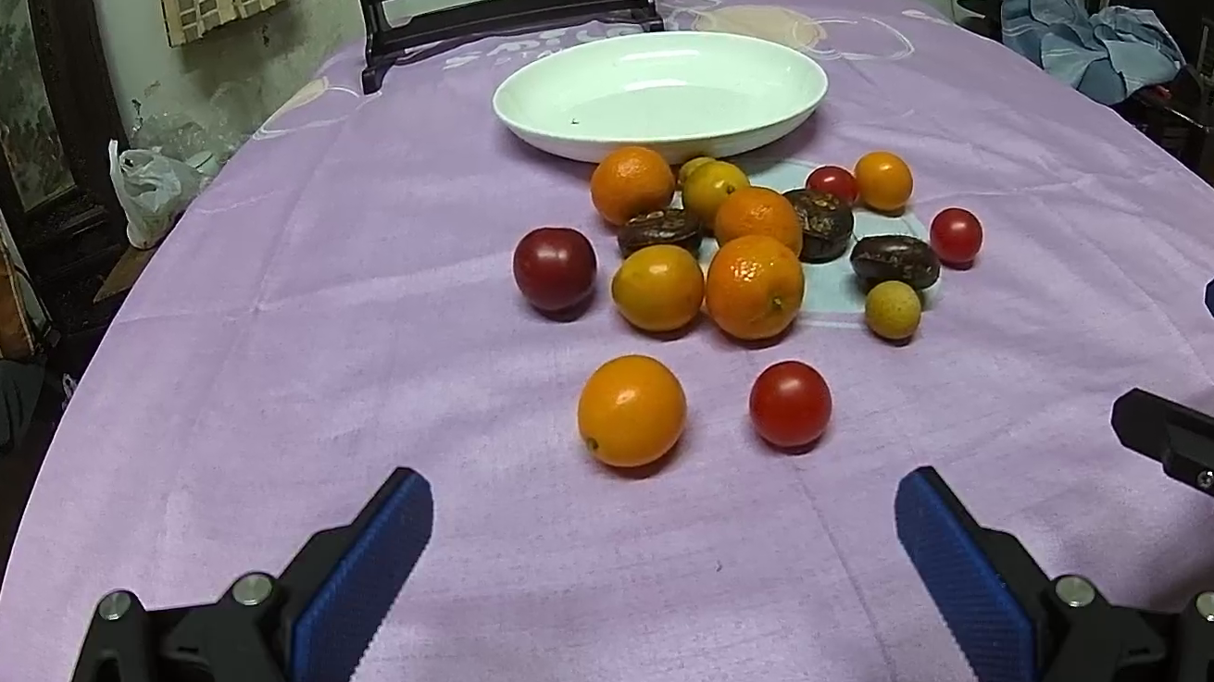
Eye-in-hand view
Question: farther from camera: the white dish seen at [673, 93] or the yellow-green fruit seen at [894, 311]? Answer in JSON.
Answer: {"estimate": "white dish"}

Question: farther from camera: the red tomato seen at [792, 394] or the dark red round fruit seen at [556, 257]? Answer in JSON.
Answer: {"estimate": "dark red round fruit"}

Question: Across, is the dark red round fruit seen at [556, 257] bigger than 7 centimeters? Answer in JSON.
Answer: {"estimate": false}

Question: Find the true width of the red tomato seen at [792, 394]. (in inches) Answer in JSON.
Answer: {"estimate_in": 1.1}

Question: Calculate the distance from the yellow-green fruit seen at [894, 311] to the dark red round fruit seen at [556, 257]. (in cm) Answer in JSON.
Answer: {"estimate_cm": 14.8}

